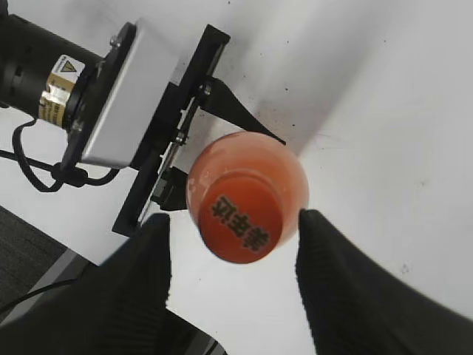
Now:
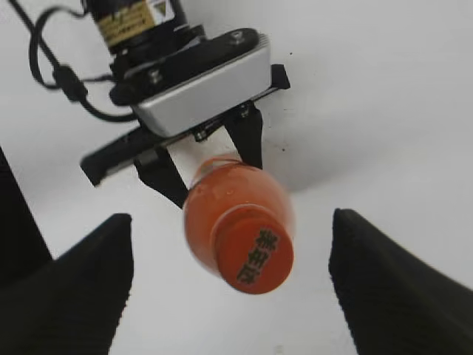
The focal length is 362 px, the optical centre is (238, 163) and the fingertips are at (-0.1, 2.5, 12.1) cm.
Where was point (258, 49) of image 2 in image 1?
[138, 34]
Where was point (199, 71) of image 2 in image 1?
[108, 94]
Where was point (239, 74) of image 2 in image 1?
[139, 66]
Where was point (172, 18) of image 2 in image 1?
[83, 66]
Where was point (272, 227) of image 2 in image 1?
[245, 183]
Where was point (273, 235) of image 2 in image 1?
[246, 191]
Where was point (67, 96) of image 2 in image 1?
[73, 185]
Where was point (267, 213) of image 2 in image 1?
[241, 172]
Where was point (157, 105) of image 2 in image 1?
[92, 148]
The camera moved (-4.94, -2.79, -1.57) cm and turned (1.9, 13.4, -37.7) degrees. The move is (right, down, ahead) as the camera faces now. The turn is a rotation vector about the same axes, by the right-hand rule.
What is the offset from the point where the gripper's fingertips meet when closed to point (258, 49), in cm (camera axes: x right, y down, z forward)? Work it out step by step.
In image 1: (138, 34)
Lens distortion: small
With the camera's turn undone = (138, 34) rotated by (-1.9, -13.4, 37.7) degrees = (153, -24)
Disparity in x = 153 - 258 = -105 px
Pixels from centre = 153 - 238 = -85 px
Depth = (focal length · move right - pixels from centre · move ahead) / disparity = (362 · (-4.94) - (-85) · (-1.57)) / (-105) = (-1788.28 - 133.45) / (-105) = -1921.73 / (-105) = 18.3 cm
Right of the camera = (x - centre x) · depth / focal length = (258 - 238) · 18.3 / 362 = 1.0 cm
Down from the camera = (y - centre y) · depth / focal length = (49 - 163) · 18.3 / 362 = -5.8 cm
Offset = (right, down, depth) - fingertips = (1.0, -5.8, 18.3) - (-0.1, 2.5, 12.1) = (1.1, -8.3, 6.2) cm
Between the fingers? no
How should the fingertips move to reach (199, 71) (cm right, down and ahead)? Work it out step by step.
In image 1: (108, 94)
Lens distortion: small
With the camera's turn undone = (108, 94) rotated by (-1.9, -13.4, 37.7) degrees = (86, 0)
Disparity in x = 86 - 199 = -113 px
Pixels from centre = 86 - 238 = -152 px
Depth = (focal length · move right - pixels from centre · move ahead) / disparity = (362 · (-4.94) - (-152) · (-1.57)) / (-113) = (-1788.28 - 238.64) / (-113) = -2026.92 / (-113) = 17.9 cm
Right of the camera = (x - centre x) · depth / focal length = (199 - 238) · 17.9 / 362 = -1.9 cm
Down from the camera = (y - centre y) · depth / focal length = (71 - 163) · 17.9 / 362 = -4.5 cm
Offset = (right, down, depth) - fingertips = (-1.9, -4.5, 17.9) - (-0.1, 2.5, 12.1) = (-1.8, -7.0, 5.8) cm
Between the fingers? no
